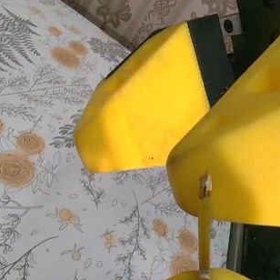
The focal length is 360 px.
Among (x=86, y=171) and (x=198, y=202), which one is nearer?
(x=198, y=202)

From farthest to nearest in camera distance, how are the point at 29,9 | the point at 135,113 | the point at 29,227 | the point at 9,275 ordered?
the point at 29,9
the point at 29,227
the point at 9,275
the point at 135,113

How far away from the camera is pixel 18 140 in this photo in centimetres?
38.4

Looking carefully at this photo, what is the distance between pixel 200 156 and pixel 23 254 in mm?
279

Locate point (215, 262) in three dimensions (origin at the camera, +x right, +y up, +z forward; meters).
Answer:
(0.089, -0.144, 0.402)

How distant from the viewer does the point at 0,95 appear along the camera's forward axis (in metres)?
0.412

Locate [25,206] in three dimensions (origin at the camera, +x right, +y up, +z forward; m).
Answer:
(-0.102, -0.061, 0.336)

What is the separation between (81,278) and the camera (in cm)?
31.5

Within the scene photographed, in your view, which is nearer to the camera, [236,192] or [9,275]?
[236,192]

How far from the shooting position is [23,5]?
0.554 metres

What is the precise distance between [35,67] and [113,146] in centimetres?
38.1

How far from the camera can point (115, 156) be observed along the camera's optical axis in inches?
4.91

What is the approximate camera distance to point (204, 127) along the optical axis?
71mm

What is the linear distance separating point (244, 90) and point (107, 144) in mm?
61

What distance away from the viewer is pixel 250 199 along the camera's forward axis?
66 millimetres

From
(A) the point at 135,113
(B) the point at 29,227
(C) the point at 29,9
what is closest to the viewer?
(A) the point at 135,113

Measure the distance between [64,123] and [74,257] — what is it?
0.545ft

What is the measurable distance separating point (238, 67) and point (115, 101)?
0.062m

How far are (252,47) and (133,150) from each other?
0.066m

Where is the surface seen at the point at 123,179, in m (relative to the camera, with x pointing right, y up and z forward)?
(-0.019, -0.046, 0.420)

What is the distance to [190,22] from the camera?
0.138 m

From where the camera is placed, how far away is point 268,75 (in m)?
0.073

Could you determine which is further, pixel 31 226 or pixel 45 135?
pixel 45 135
